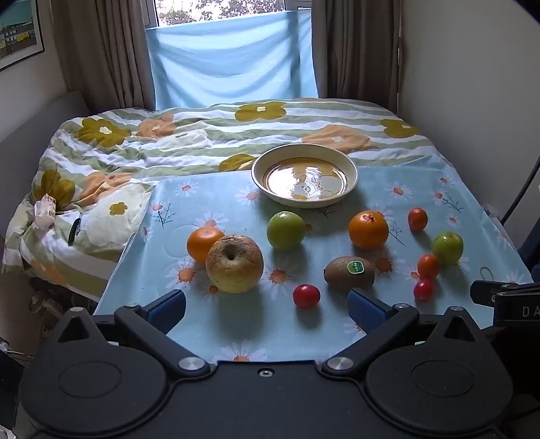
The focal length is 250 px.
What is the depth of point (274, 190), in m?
0.46
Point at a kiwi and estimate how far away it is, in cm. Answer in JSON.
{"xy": [344, 275], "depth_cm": 29.4}
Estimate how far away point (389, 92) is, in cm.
130.5
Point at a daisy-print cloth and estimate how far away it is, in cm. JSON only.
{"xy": [255, 325], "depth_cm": 29.2}
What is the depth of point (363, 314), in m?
0.12
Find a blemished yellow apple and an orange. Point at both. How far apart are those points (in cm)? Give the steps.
Blemished yellow apple: at (235, 265), depth ≈ 28.4 cm
Orange: at (368, 227), depth ≈ 32.8 cm
Difference in the image plane ≈ 18.2 cm
Depth difference = 32.8 - 28.4 = 4.4 cm
Distance = sqrt(difference in the image plane^2 + depth difference^2) = sqrt(18.2^2 + 4.4^2) = 18.7 cm
